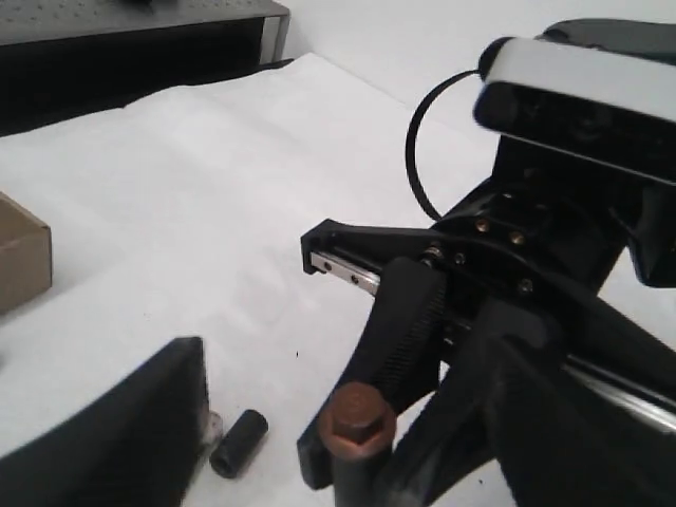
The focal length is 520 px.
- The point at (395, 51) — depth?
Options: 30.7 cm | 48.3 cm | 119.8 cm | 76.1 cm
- 76.1 cm
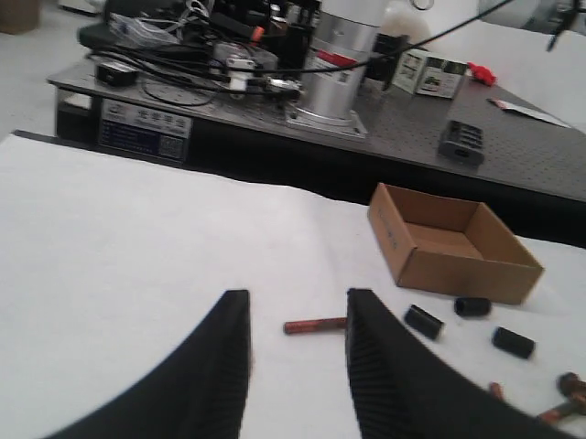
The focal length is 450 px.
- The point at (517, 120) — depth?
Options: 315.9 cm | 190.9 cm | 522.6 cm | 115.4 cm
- 115.4 cm
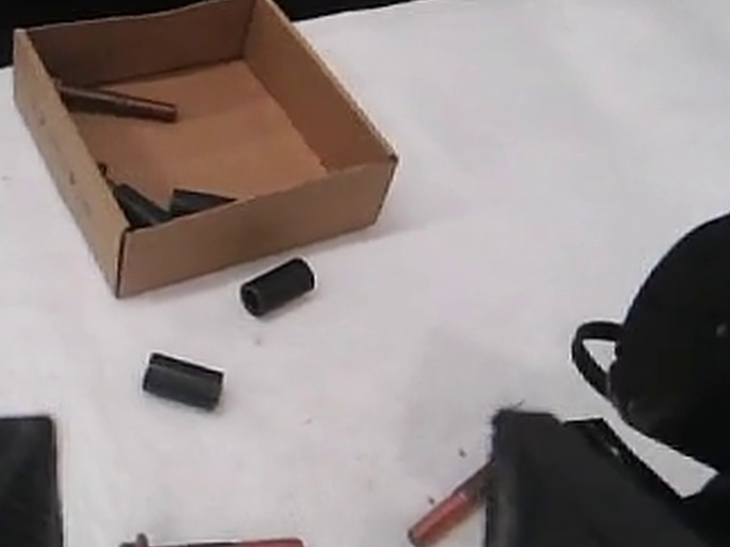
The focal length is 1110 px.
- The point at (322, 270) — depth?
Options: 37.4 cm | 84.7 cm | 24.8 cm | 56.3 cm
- 56.3 cm
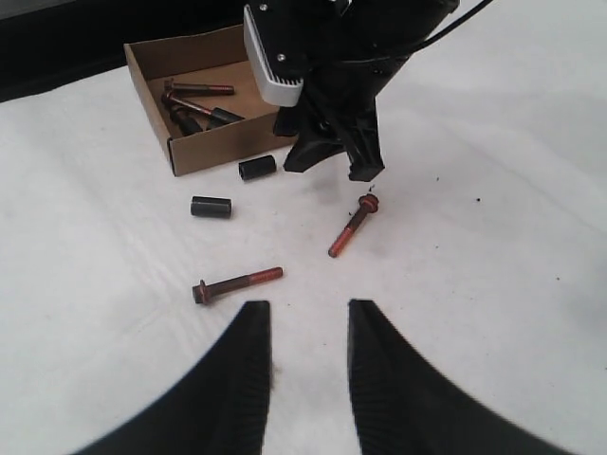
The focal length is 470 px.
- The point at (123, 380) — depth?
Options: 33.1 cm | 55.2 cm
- 33.1 cm
